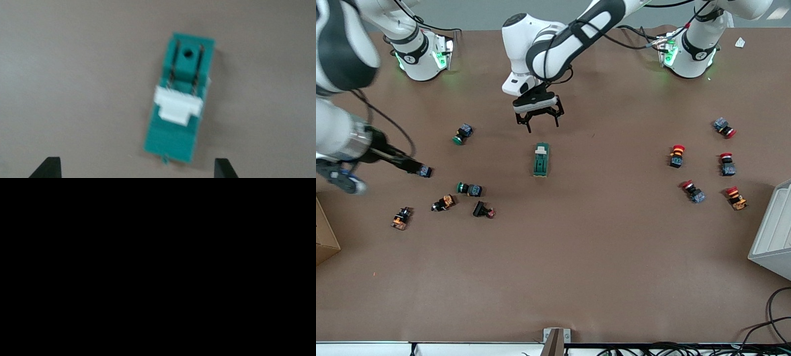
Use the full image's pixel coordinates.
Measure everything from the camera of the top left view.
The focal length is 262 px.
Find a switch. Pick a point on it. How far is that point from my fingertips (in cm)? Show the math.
Where the fingertips would meet: at (137, 173), depth: about 16.4 cm
Switch: at (179, 102), depth: about 21.3 cm
Ahead = object depth - fingertip depth = 21.3 - 16.4 = 4.9 cm
Right of the fingertips: about 3.1 cm
Down from the fingertips: about -4.0 cm
Total distance = sqrt(ahead^2 + right^2 + down^2) = sqrt(4.9^2 + 3.1^2 + (-4.0)^2) = 7.0 cm
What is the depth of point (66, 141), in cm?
26.7
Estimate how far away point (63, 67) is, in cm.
29.2
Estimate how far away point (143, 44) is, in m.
0.290
